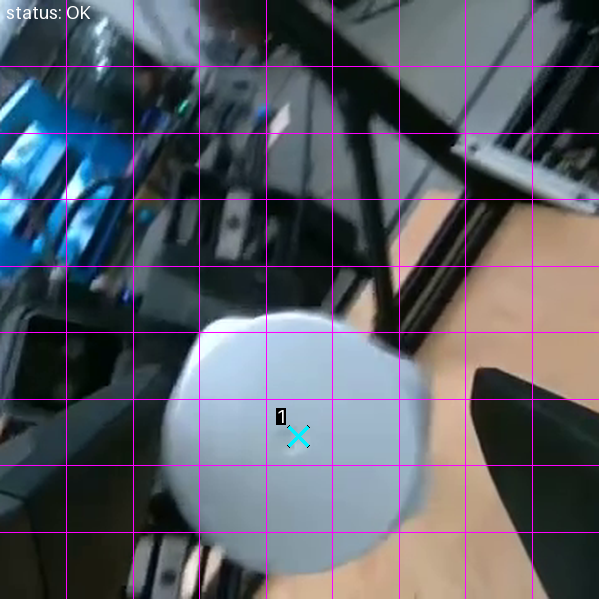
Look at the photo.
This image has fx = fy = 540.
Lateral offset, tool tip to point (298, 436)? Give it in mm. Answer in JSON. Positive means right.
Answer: {"right_mm": -6}
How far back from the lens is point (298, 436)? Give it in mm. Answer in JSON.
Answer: {"result_mm": 79}
